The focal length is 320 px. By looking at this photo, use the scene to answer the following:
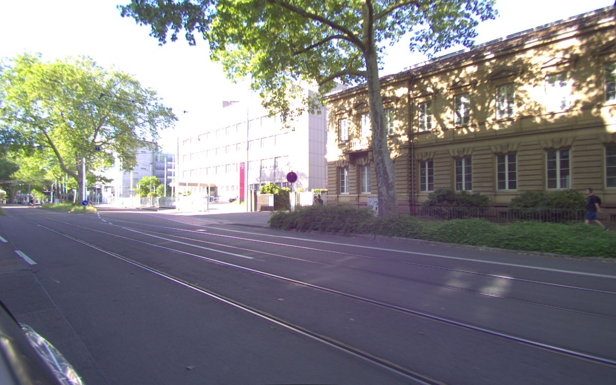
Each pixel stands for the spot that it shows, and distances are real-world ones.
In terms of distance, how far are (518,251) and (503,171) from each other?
17278 millimetres

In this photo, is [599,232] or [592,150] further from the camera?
[592,150]

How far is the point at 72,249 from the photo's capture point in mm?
8642

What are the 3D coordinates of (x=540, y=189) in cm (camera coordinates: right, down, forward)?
(1242, -10, 1679)

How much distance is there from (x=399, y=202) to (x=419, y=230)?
5.75 ft

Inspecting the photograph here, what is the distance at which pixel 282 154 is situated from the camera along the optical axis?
65.9 m

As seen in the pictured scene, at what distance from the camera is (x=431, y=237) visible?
35.5 feet

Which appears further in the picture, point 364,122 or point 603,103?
point 364,122

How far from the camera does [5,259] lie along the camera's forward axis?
7.23 m

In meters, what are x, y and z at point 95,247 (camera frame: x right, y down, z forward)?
(-5.75, 1.51, 8.85)

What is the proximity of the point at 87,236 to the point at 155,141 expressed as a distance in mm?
44057

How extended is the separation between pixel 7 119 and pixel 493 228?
5072 centimetres

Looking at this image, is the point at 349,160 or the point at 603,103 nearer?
the point at 603,103

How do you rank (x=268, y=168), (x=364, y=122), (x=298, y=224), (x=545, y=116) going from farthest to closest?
(x=268, y=168)
(x=364, y=122)
(x=545, y=116)
(x=298, y=224)

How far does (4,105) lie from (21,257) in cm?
4242

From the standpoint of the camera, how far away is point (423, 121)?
25.4m

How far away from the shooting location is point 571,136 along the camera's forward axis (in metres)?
17.2

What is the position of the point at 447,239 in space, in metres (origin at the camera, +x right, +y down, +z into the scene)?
(4.71, 1.54, 10.48)

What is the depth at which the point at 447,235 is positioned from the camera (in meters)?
10.6

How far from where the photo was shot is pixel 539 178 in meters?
18.2

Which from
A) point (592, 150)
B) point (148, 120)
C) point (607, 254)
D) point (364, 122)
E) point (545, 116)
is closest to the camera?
point (607, 254)

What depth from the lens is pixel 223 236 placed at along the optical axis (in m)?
11.2

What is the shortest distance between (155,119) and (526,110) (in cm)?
5317
